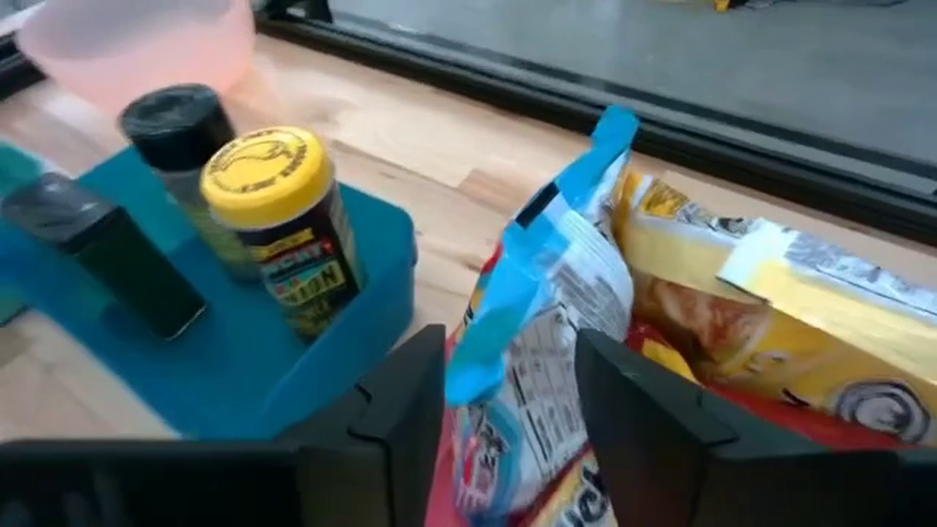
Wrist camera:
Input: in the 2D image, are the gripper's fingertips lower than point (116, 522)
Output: no
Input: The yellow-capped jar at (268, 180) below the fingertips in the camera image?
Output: no
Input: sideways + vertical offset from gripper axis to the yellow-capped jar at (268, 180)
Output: left: 0.085 m, up: 0.024 m
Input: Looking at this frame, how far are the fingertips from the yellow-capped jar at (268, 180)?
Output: 0.118 m
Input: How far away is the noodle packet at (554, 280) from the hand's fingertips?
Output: 0.023 m
